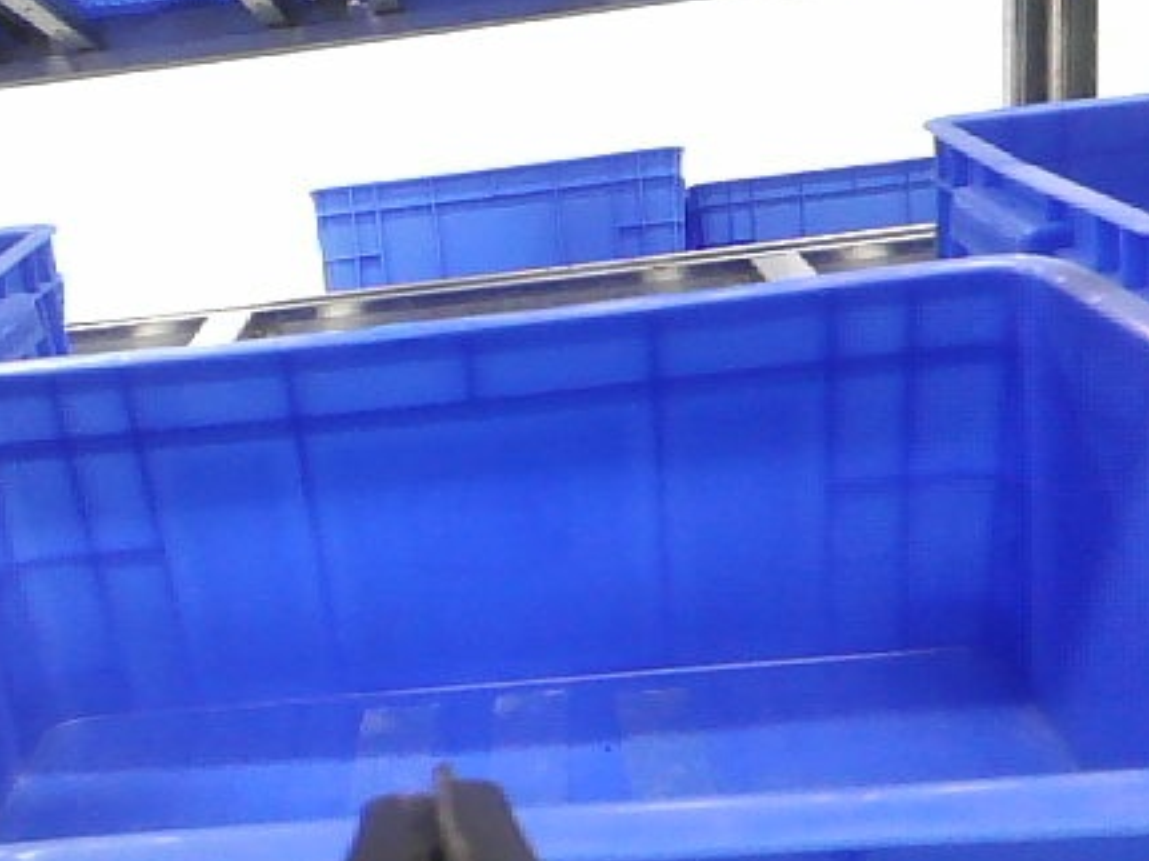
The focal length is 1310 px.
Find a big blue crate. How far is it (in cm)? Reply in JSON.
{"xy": [606, 206], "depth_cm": 153.6}
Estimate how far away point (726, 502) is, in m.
0.517
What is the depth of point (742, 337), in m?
0.491
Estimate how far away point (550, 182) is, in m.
1.534
